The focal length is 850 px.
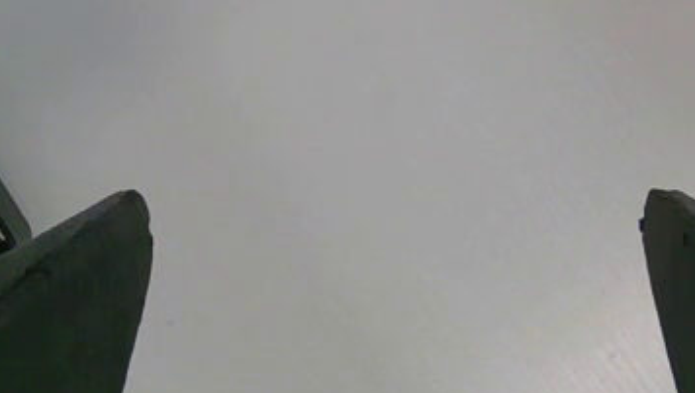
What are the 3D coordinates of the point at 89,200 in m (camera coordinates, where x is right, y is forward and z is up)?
(-0.093, 0.315, -0.001)

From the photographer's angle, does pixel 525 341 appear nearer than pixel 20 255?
No

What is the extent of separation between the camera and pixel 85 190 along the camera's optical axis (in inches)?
12.40

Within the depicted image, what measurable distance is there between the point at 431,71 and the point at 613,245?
9.9cm

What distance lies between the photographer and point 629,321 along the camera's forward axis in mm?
330

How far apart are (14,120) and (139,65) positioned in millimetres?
48

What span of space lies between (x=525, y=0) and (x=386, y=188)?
9.1 centimetres

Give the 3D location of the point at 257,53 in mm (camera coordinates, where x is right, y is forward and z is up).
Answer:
(-33, 316, 54)

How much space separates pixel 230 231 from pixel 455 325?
92mm

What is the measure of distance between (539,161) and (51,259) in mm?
240

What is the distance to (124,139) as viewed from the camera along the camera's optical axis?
0.315 metres

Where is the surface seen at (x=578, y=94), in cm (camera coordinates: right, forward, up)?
(9.1, 32.4, 4.0)

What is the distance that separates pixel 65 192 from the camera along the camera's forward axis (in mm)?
315

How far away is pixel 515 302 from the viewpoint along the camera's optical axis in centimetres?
32.7

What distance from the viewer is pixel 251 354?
1.056ft

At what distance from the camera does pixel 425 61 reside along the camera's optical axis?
31.9 centimetres

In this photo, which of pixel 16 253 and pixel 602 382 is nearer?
pixel 16 253

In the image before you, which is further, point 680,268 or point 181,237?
point 181,237

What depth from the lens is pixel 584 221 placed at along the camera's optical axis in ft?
1.072

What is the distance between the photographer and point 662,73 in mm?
325

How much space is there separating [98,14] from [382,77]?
0.107 meters
